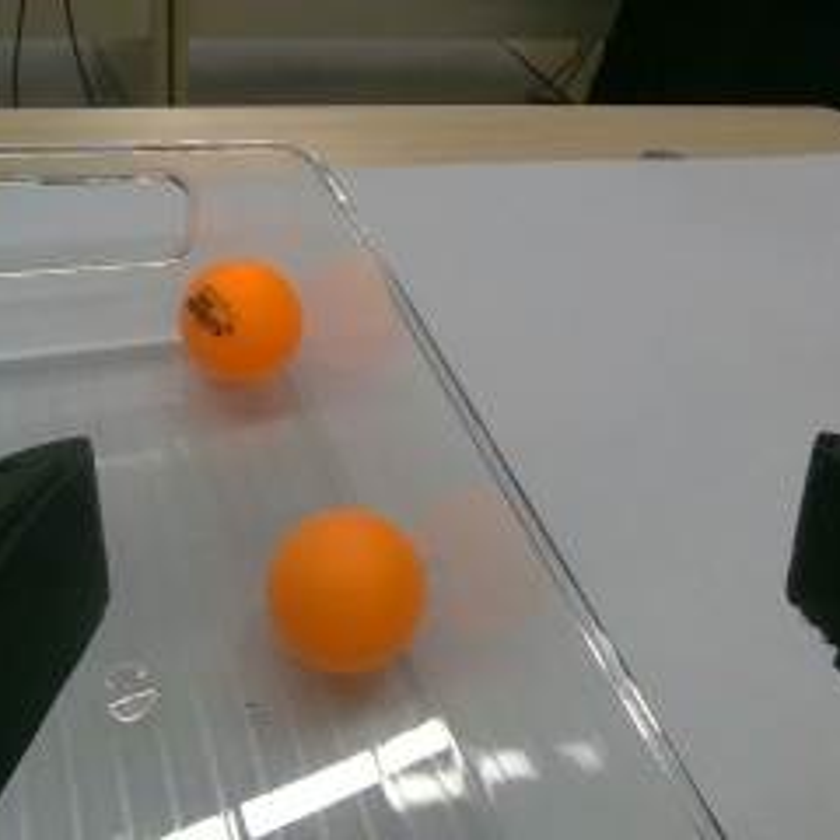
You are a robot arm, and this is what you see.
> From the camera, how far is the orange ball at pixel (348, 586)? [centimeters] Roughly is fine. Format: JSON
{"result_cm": 18}
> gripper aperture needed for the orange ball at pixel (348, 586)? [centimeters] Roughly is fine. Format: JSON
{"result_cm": 4}
